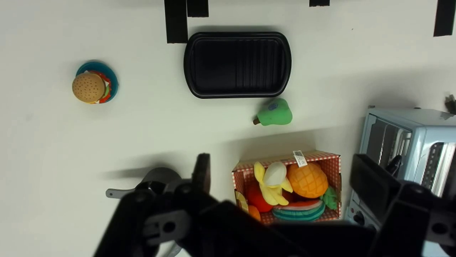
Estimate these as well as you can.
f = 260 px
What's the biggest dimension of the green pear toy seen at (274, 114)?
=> 8.0 centimeters
